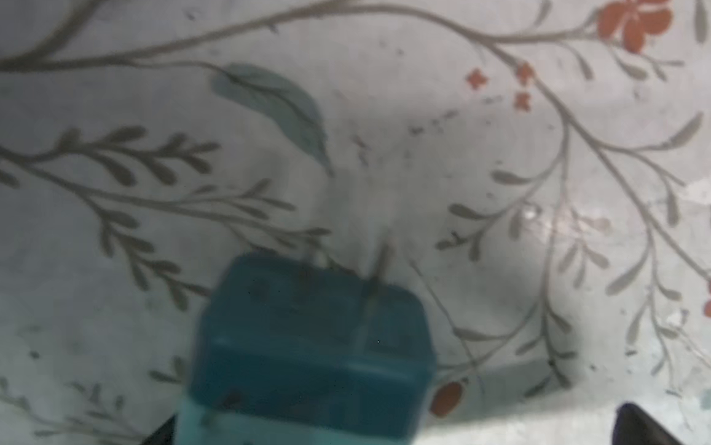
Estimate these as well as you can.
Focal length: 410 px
Question: Estimate the distance that separates the spot at (506,319) and the spot at (407,272). I need it in cm. A rough figure will do.
Answer: approx. 3 cm

Question: What depth does the camera see the spot at (87,429) at? I need it in cm. A rough figure will do.
Answer: approx. 11 cm

Question: If I'm looking through this camera, how far away is the spot at (368,33)? I need it in cm. A rough figure will do.
Answer: approx. 7 cm

Question: Checking: how far is the spot at (486,7) from my camera right now? I need it in cm. A rough figure will do.
Answer: approx. 7 cm

Question: Tell me how far into the scene the spot at (407,272) sits, measured from the camera. I need it in cm. A rough figure will do.
Answer: approx. 9 cm

Question: Need depth of the spot at (307,202) from the camera. I need it in cm. A rough figure will do.
Answer: approx. 9 cm

Question: does the camera sit more than 5 cm from the spot at (506,319)
Yes or no?
Answer: yes

